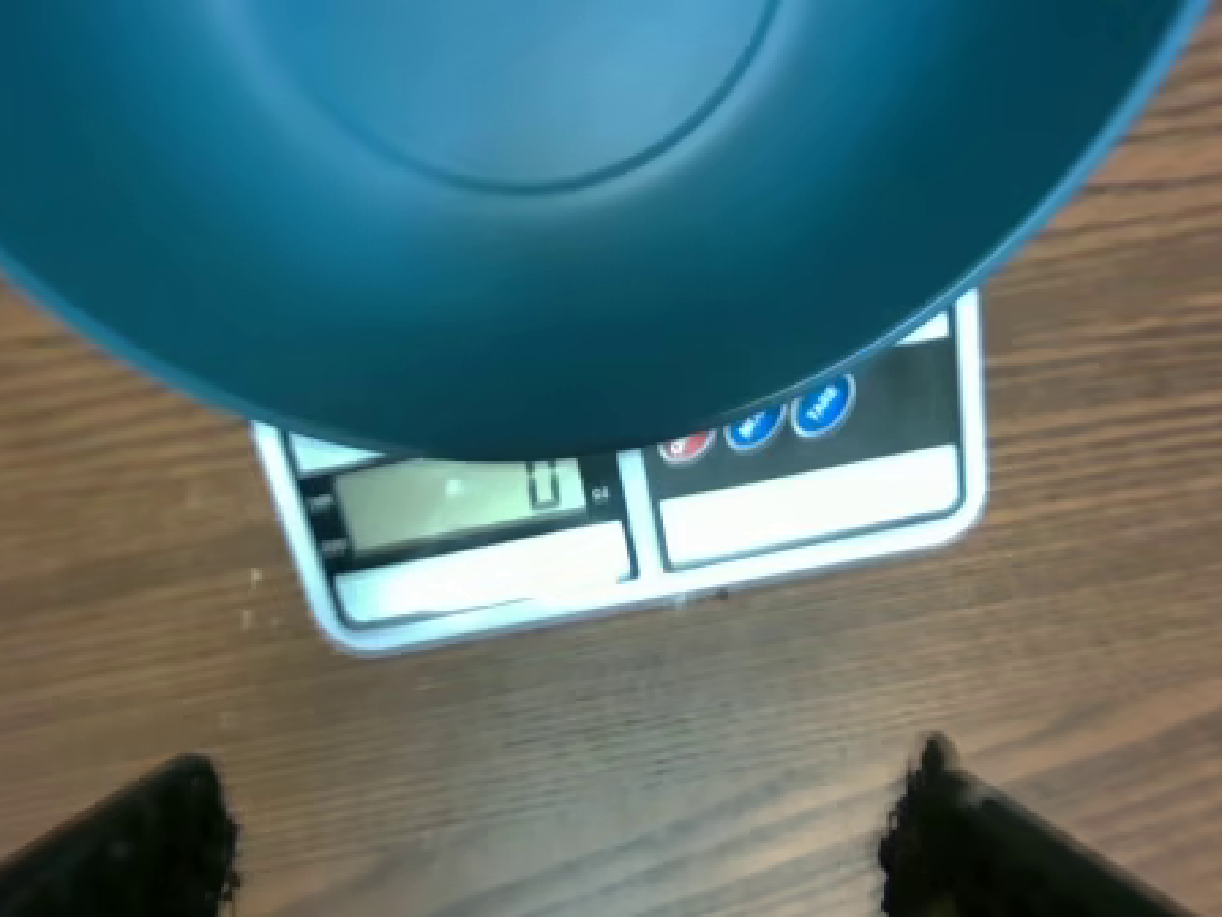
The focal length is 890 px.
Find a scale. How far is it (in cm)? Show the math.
Position in the image: (451, 549)
Opposite edges: (291, 545), (983, 419)
Apparent span = √((983 - 291)² + (545 - 419)²) = 703 px
True span ≈ 15.2 cm
Depth = focal length × true span / apparent span = 890 × 15.2 / 703 = 19.2 cm
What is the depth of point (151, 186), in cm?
13.3
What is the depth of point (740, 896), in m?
0.233
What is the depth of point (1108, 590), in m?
0.215
